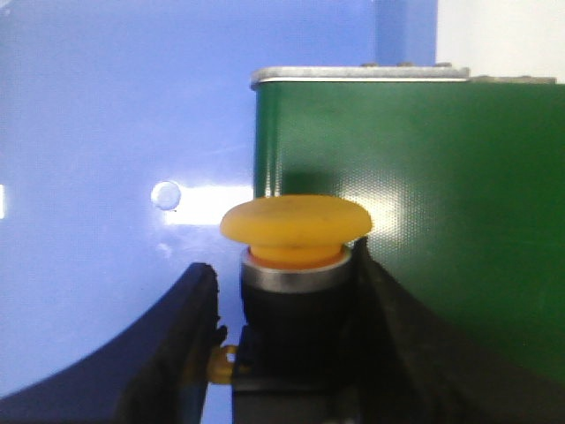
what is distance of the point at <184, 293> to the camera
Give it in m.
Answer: roughly 0.101 meters
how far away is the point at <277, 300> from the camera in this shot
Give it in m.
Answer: roughly 0.104 meters
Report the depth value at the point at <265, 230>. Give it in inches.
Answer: roughly 4.2 inches
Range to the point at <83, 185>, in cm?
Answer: roughly 23.3 centimeters
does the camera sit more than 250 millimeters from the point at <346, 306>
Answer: no
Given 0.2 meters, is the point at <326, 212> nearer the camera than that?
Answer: yes
